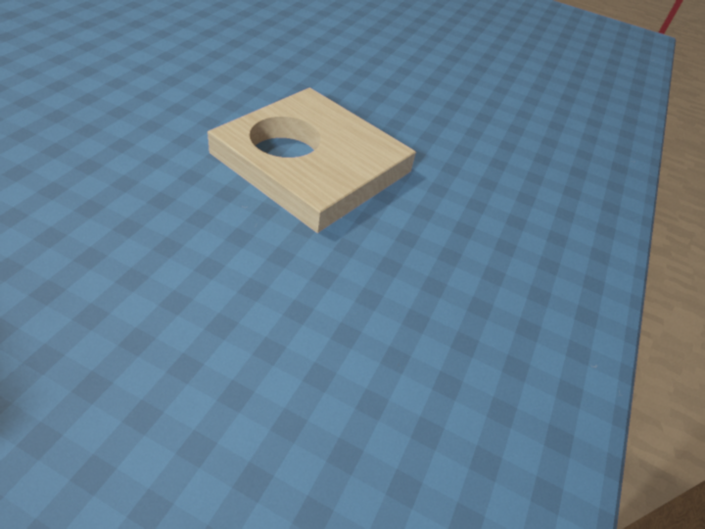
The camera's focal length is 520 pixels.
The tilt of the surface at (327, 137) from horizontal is 0°.
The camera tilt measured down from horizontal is 47°.
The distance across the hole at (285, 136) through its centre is 3 cm.
